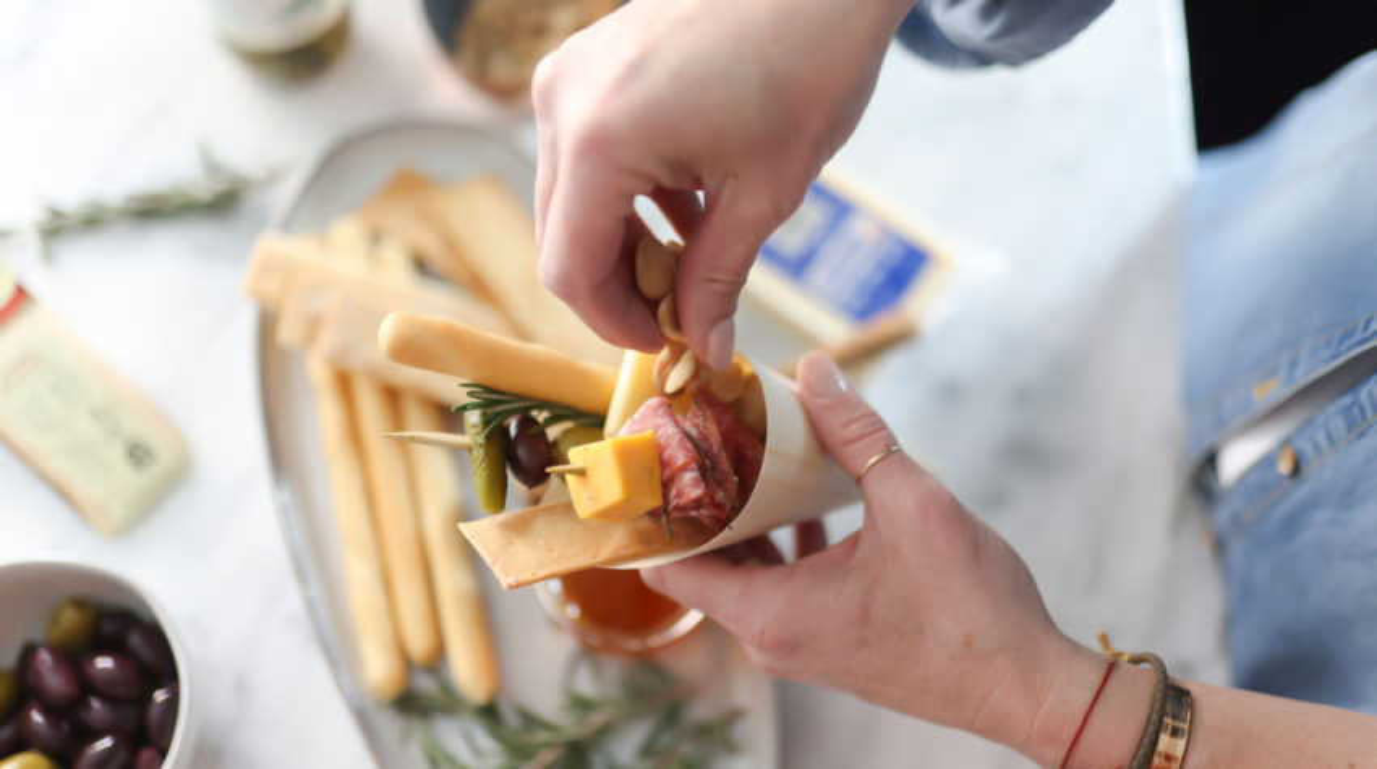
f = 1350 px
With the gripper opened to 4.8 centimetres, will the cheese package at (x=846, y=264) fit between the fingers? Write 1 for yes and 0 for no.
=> 0
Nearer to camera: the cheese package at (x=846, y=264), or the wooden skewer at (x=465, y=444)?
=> The wooden skewer
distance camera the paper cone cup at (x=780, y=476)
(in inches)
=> 18.1 inches
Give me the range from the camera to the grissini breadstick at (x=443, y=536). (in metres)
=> 0.555 metres
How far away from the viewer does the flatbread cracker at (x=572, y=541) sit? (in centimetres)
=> 42.9 centimetres
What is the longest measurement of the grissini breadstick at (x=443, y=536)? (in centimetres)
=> 19.1 centimetres
